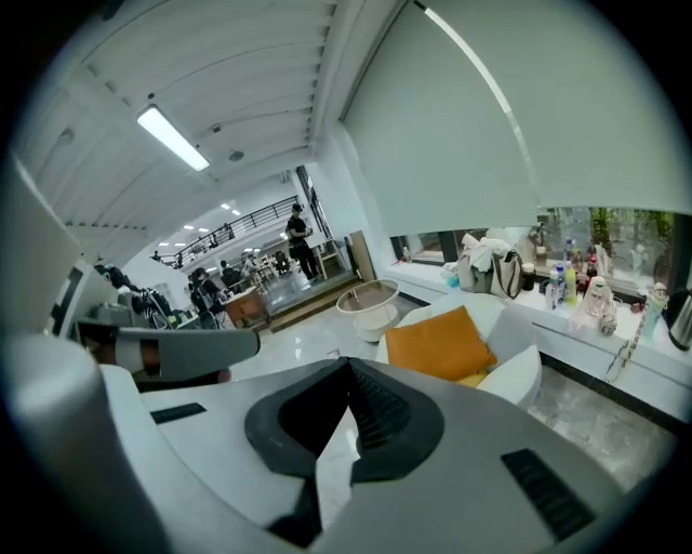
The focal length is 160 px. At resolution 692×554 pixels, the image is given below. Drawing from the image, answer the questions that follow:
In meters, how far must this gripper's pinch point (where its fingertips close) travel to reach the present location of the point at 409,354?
0.87

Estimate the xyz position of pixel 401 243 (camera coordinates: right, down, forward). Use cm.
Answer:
(74.5, -46.5, 218.6)

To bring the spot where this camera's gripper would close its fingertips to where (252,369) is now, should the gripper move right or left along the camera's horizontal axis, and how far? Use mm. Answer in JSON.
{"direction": "left", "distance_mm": 1184}

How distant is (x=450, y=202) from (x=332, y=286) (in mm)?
2384

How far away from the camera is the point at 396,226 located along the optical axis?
1.91 meters

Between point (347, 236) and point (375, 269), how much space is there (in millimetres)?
984

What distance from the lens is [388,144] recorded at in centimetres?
132.6

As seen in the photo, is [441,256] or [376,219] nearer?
[441,256]

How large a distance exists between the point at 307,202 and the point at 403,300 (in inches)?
151.31

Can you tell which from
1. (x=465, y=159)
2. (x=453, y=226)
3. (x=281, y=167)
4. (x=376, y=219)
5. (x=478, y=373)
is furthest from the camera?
(x=281, y=167)

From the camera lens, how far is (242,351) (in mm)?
115

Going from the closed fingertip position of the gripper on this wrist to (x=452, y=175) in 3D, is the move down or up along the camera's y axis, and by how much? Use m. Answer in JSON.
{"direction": "up", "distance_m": 0.780}

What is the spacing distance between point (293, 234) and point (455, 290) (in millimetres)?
3165

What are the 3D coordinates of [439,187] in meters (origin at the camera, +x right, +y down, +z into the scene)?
(0.721, -0.708, 1.096)

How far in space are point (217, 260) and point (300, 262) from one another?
2.66m

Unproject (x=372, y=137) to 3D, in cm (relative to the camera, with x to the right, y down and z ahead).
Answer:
(26.8, -154.4, 147.3)

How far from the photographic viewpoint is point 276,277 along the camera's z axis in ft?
13.90

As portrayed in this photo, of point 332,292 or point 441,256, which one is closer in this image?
point 441,256

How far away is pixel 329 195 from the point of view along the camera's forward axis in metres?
3.09

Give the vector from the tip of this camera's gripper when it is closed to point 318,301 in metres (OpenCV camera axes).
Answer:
(-0.525, 0.375, 2.758)

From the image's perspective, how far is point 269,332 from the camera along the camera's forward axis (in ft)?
8.39

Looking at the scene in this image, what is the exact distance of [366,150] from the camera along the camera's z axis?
1.70m

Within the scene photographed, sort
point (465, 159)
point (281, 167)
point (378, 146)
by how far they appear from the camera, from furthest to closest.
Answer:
1. point (281, 167)
2. point (378, 146)
3. point (465, 159)

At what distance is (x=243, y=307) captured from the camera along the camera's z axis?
256.5 cm

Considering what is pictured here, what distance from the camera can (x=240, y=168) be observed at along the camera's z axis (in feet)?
7.64

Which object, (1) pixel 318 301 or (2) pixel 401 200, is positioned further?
(1) pixel 318 301

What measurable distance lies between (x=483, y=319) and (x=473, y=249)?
0.48 metres
